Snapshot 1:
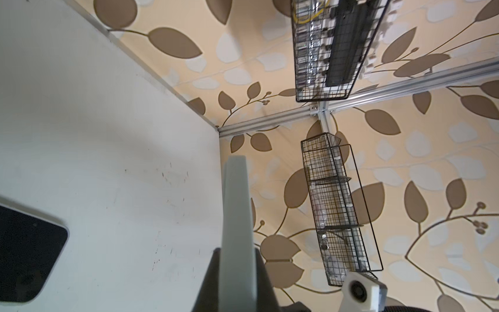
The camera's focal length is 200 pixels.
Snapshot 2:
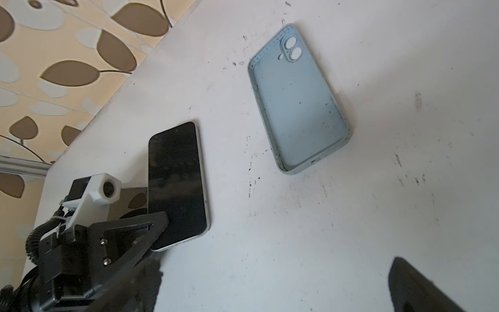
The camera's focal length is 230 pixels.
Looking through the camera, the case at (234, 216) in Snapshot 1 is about 7.1 cm away.
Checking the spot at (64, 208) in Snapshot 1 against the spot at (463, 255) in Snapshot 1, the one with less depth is the spot at (64, 208) in Snapshot 1.
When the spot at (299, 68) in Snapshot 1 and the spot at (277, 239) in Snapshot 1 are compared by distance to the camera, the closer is the spot at (299, 68) in Snapshot 1.
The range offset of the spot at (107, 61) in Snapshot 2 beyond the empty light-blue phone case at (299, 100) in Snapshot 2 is 33.6 cm.
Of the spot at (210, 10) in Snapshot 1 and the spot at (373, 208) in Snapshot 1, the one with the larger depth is the spot at (373, 208) in Snapshot 1.
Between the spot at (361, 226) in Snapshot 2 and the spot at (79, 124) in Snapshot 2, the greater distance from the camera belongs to the spot at (79, 124) in Snapshot 2.
